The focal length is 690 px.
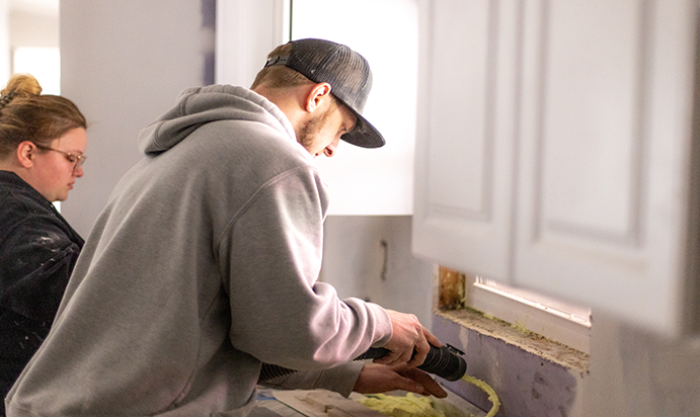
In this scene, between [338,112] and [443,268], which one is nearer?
[338,112]

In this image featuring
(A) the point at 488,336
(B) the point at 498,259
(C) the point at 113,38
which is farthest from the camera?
(C) the point at 113,38

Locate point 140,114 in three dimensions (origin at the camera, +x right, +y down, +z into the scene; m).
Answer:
(-0.77, -0.34, 2.52)

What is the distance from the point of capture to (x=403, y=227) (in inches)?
86.0

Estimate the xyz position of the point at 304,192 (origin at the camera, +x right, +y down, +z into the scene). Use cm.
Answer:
(-7, -2, 103)

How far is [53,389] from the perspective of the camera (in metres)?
1.04

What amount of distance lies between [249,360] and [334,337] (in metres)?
0.16

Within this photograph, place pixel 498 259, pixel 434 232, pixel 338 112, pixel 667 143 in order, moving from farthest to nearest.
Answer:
pixel 338 112 → pixel 434 232 → pixel 498 259 → pixel 667 143

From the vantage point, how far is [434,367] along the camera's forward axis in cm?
156

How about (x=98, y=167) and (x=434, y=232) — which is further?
(x=98, y=167)

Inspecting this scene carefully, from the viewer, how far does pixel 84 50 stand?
8.05 feet

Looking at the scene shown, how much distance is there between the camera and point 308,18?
1878 millimetres

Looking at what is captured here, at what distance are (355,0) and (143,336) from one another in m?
1.20

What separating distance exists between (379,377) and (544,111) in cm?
98

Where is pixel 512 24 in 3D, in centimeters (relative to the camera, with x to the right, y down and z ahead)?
(21, -24, 91)

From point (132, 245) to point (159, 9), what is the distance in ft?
5.67

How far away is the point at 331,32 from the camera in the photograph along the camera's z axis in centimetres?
188

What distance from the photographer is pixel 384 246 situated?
230cm

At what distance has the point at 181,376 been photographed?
1014 mm

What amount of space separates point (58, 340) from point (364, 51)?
1152 mm

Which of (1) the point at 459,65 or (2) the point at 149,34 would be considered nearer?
(1) the point at 459,65

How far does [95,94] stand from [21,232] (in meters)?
1.07

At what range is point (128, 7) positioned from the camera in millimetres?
2483
